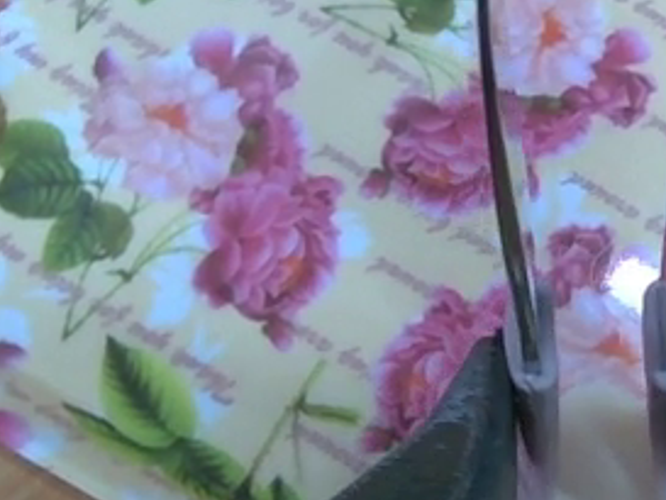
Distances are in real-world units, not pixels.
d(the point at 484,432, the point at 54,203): 6.0 in.
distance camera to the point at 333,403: 8.8 in.
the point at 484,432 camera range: 4.2 in.
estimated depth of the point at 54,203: 9.5 in.
